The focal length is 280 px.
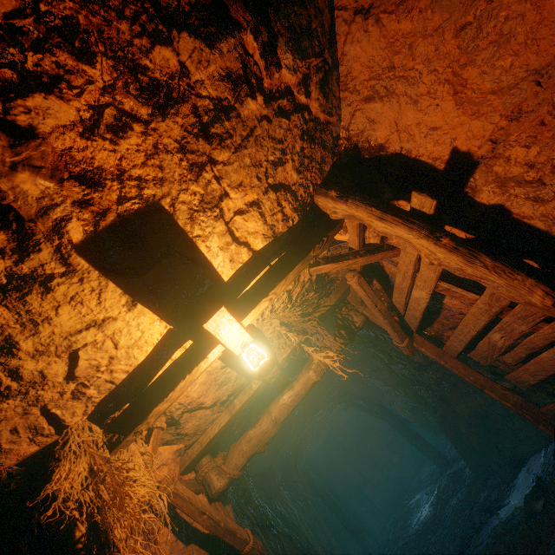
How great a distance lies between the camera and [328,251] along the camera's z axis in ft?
15.5

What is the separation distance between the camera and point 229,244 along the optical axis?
3.01 metres

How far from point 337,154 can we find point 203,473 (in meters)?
5.11

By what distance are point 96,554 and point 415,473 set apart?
17361mm

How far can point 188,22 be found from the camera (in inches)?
65.7

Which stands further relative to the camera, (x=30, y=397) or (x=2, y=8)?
(x=30, y=397)

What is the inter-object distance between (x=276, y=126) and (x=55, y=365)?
2892 mm

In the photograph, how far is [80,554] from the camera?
7.00 ft

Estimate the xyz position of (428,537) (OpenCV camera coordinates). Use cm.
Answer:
(421, 723, 773)

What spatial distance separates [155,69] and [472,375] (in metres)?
5.34

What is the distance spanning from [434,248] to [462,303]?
69.4 inches

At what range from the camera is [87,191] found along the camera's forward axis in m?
1.76

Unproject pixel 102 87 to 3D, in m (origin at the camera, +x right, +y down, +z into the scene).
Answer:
(-0.96, -1.05, 1.53)

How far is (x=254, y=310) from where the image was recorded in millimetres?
3258

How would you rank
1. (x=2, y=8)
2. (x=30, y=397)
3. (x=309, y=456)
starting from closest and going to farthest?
(x=2, y=8), (x=30, y=397), (x=309, y=456)

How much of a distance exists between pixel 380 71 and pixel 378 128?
56 cm

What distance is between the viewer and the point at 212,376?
4.19 meters

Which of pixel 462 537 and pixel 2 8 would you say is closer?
pixel 2 8

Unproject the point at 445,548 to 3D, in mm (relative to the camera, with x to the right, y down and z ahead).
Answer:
(4018, 6489, 6645)

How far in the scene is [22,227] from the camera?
5.38 ft

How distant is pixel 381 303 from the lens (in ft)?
14.7

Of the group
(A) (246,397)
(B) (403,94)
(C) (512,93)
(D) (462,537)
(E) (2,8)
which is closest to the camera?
(E) (2,8)

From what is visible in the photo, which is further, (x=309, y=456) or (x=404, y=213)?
(x=309, y=456)
